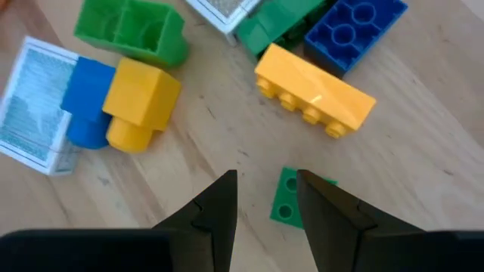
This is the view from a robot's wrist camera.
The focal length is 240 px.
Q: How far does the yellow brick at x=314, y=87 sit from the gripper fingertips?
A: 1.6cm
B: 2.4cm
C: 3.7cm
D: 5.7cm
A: D
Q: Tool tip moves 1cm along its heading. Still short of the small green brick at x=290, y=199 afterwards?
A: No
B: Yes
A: B
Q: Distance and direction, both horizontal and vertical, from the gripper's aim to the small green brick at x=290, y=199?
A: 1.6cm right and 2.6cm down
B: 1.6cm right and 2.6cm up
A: A
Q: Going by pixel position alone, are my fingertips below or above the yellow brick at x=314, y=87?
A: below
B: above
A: A
